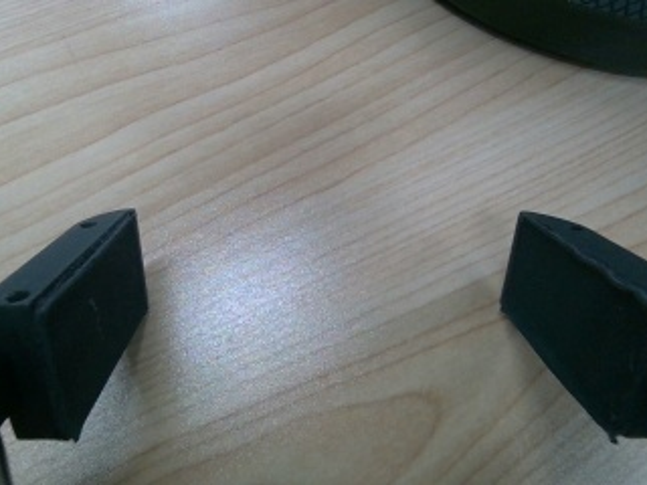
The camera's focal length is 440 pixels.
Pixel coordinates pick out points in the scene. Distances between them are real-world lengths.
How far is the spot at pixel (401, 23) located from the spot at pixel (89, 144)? about 0.102 m
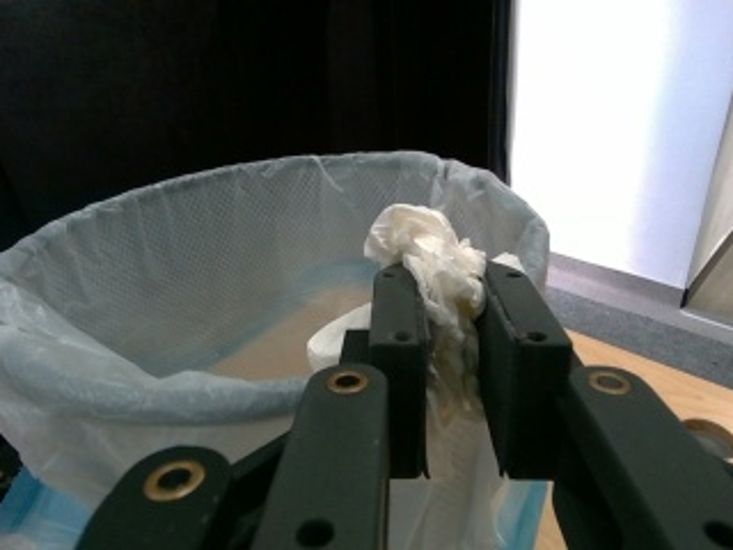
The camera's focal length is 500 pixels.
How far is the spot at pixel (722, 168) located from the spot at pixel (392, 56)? about 1.112 m
